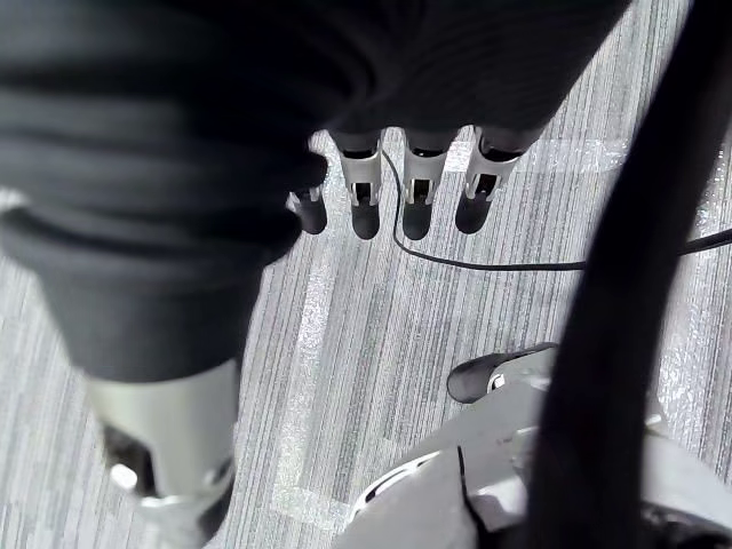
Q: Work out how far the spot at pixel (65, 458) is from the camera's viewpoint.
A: The camera is 72.3 cm from the spot at pixel (65, 458).
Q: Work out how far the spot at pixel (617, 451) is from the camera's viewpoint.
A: The camera is 4.5 cm from the spot at pixel (617, 451).
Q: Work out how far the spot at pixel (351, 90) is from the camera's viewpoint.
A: The camera is 6.2 cm from the spot at pixel (351, 90).
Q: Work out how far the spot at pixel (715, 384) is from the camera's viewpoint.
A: The camera is 49.4 cm from the spot at pixel (715, 384).
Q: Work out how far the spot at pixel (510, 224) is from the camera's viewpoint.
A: The camera is 58.0 cm from the spot at pixel (510, 224).
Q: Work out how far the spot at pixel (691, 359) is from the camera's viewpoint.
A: The camera is 50.6 cm from the spot at pixel (691, 359).
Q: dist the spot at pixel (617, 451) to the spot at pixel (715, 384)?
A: Best guess: 67.1 cm.
